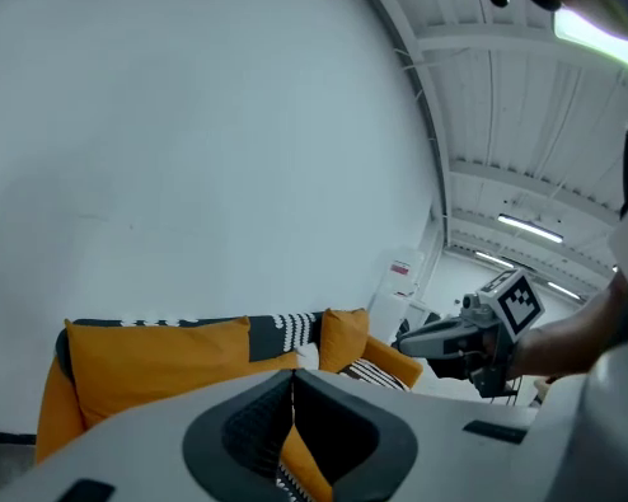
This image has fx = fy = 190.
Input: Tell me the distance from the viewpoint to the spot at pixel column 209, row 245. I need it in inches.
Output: The camera is 22.1 inches from the spot at pixel column 209, row 245.
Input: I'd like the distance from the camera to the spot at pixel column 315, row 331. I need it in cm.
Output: Approximately 102.3 centimeters.
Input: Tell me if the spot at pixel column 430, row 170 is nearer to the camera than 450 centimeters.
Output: yes
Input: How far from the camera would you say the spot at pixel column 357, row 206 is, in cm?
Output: Approximately 118.7 centimeters.
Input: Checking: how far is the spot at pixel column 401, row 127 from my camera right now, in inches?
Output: Approximately 56.2 inches.
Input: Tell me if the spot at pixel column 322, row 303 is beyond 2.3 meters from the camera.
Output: no
